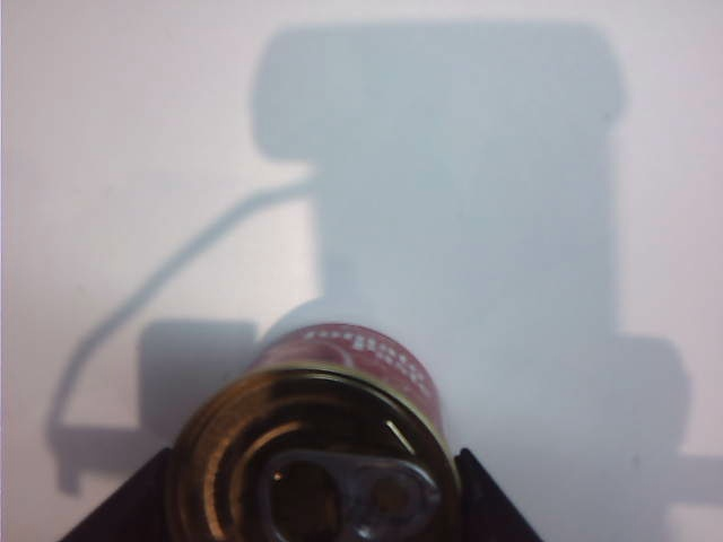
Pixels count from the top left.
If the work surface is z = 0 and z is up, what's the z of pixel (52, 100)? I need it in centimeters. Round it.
0
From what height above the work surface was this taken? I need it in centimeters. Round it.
13
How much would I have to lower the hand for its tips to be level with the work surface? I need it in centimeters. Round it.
4
